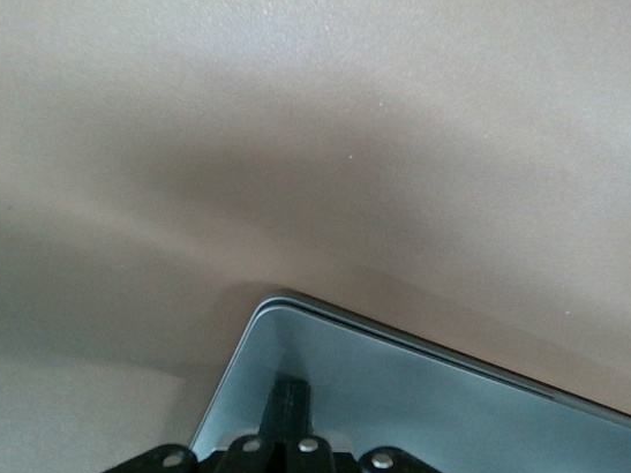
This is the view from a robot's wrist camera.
I'd like to know the distance between the spot at pixel [360, 432] and the lid at [344, 378]. Tell me briefly. 1.1 inches
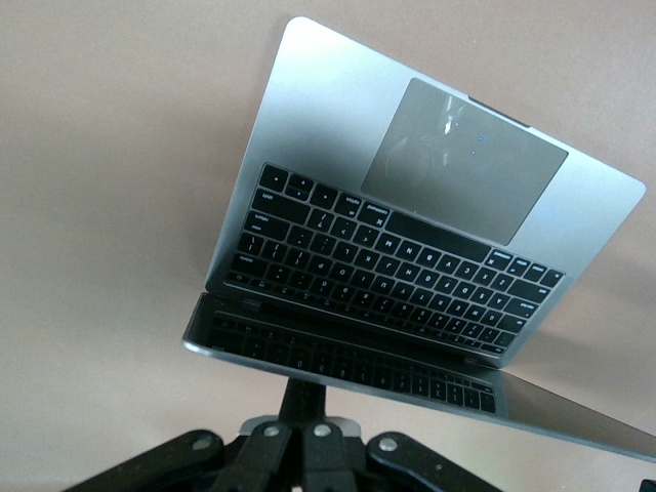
I'd like to know the distance between the table at [104, 155] and the spot at pixel [216, 88]. Tell me briefly. 3.5 inches
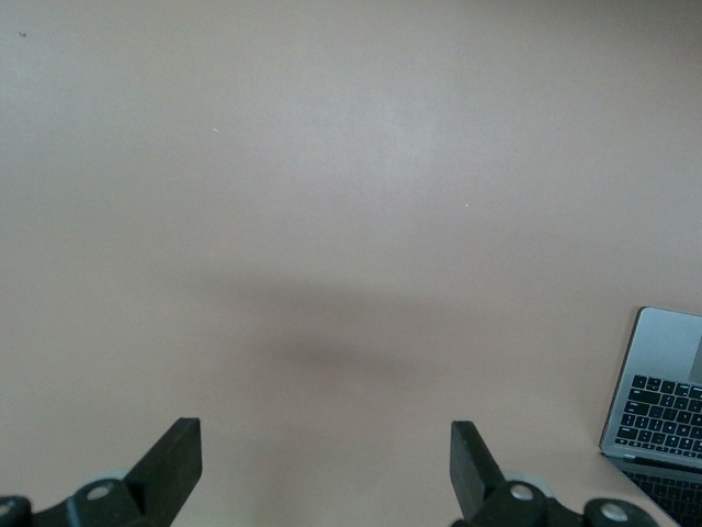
I'd like to know the distance between the spot at pixel [679, 503] and the laptop at [665, 408]. Tell me briefly. 4.7 inches
